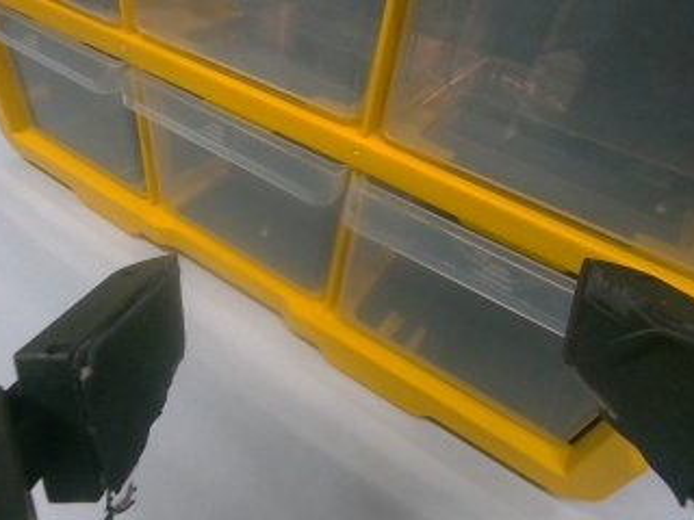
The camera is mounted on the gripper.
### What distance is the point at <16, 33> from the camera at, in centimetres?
23 cm

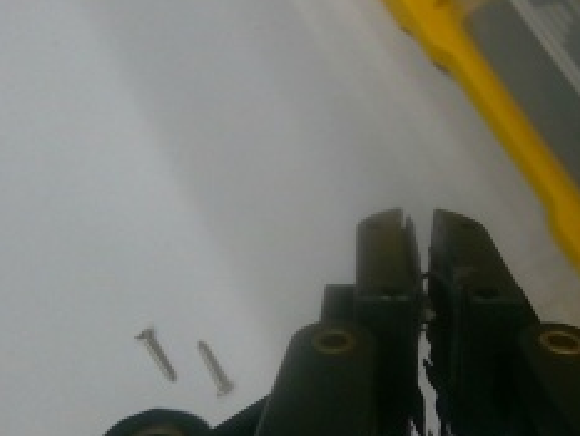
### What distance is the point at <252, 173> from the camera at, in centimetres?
25 cm

